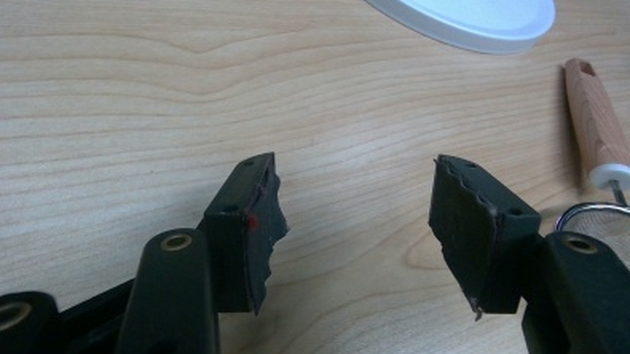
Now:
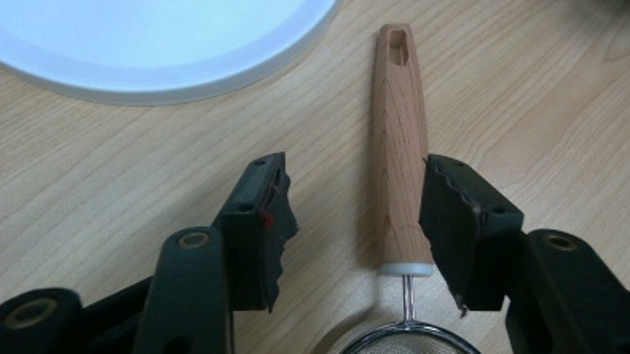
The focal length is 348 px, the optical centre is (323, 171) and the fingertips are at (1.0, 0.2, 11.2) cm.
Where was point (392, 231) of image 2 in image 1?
[605, 147]
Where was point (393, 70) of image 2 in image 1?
[587, 76]
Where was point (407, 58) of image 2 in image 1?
[594, 75]
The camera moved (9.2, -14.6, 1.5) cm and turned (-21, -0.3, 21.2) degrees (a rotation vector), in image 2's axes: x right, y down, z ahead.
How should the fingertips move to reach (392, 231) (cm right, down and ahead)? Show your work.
Same point in image 1: (605, 147)
Lens distortion: small
With the camera's turn undone = (605, 147) rotated by (21, 0.3, -21.2) degrees = (597, -113)
Parallax in y = -113 - 231 = -344 px
Pixels from centre = -113 - 171 = -284 px
Depth = (focal length * move down - pixels from centre * move ahead) / parallax = (348 * (-14.6) - (-284) * 1.5) / (-344) = (-5080.8 - (-426)) / (-344) = -4654.8 / (-344) = 13.5 cm
Right of the camera = (x - centre x) * depth / focal length = (392 - 323) * 13.5 / 348 = 2.7 cm
Down from the camera = (y - centre y) * depth / focal length = (231 - 171) * 13.5 / 348 = 2.3 cm
From the fingertips = (right, down, depth) - fingertips = (2.7, 2.3, 13.5) - (1.0, 0.2, 11.2) = (1.7, 2.1, 2.3) cm
Between the fingers? no
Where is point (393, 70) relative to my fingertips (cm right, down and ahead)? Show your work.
Same point in image 1: (587, 76)
Lens distortion: small
With the camera's turn undone = (587, 76) rotated by (21, 0.3, -21.2) degrees = (567, -208)
Parallax in y = -208 - 70 = -278 px
Pixels from centre = -208 - 171 = -379 px
Depth = (focal length * move down - pixels from centre * move ahead) / parallax = (348 * (-14.6) - (-379) * 1.5) / (-278) = (-5080.8 - (-568.5)) / (-278) = -4512.3 / (-278) = 16.2 cm
Right of the camera = (x - centre x) * depth / focal length = (393 - 323) * 16.2 / 348 = 3.3 cm
Down from the camera = (y - centre y) * depth / focal length = (70 - 171) * 16.2 / 348 = -4.7 cm
From the fingertips = (right, down, depth) - fingertips = (3.3, -4.7, 16.2) - (1.0, 0.2, 11.2) = (2.3, -4.9, 5.0) cm
Between the fingers? no
